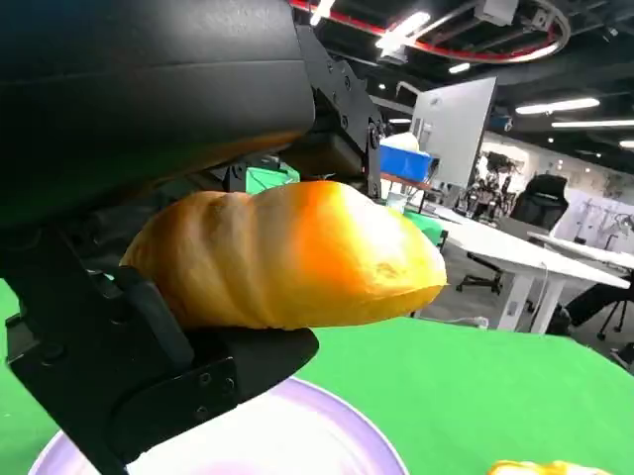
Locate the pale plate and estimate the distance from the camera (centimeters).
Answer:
(277,440), 26.1 centimeters

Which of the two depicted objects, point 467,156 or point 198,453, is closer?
point 198,453

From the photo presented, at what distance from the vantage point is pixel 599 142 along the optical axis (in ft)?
17.358

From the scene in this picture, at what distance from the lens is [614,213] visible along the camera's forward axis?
492.6 centimetres

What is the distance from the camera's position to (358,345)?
43.3cm

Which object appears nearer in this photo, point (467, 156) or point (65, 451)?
point (65, 451)

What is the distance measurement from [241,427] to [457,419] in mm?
192

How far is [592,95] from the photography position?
4.939 meters

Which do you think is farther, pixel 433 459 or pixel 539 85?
pixel 539 85

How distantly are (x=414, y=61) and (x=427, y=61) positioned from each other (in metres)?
0.191

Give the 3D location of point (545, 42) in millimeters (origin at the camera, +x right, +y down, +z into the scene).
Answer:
(2692, -2393, 4659)

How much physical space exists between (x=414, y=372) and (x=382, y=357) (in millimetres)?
36

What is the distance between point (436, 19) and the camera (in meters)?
4.867

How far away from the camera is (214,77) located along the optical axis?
6.6 centimetres

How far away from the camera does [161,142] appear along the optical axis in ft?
0.203

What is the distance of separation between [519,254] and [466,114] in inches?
19.92

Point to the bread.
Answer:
(287, 255)

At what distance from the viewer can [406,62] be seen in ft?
19.163

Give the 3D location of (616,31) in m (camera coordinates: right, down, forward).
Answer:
(3.100, -2.203, 4.068)
